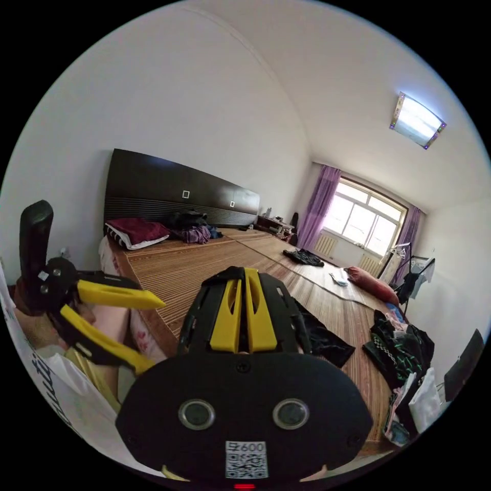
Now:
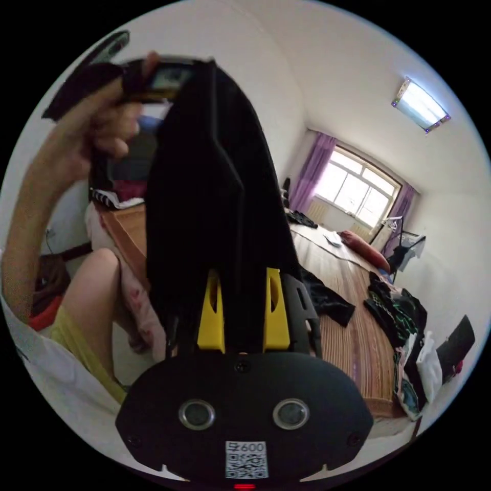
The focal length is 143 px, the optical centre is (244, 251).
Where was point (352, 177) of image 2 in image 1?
[358, 207]
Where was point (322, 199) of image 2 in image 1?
[331, 231]
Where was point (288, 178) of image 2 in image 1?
[296, 213]
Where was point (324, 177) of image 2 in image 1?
[331, 210]
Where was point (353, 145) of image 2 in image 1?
[357, 175]
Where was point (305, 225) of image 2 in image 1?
[310, 265]
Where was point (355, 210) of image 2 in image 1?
[364, 241]
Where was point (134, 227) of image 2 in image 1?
[144, 271]
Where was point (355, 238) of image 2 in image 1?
[361, 274]
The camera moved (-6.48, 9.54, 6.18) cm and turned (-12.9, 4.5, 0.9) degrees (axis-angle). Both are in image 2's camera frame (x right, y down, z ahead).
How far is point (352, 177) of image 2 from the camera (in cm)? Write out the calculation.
Match in image 1: (358, 207)
Lens distortion: too large to triangulate
Depth ~ 396.4 cm
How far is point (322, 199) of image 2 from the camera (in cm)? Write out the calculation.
Match in image 1: (331, 231)
Lens distortion: too large to triangulate
Depth ~ 458.6 cm
